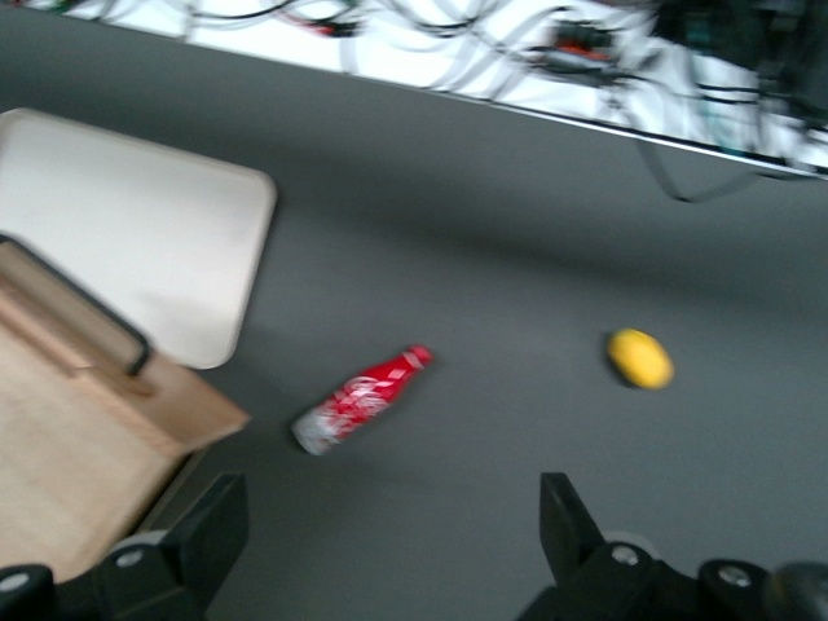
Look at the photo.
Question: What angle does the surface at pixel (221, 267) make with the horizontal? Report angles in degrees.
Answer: Roughly 0 degrees.

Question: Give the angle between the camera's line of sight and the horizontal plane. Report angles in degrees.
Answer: Roughly 89 degrees.

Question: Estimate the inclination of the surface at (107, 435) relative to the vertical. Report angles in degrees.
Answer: Roughly 80 degrees.

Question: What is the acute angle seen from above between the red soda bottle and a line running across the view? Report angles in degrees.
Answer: Roughly 36 degrees.

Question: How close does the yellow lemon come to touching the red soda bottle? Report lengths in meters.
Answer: Roughly 0.231 meters.

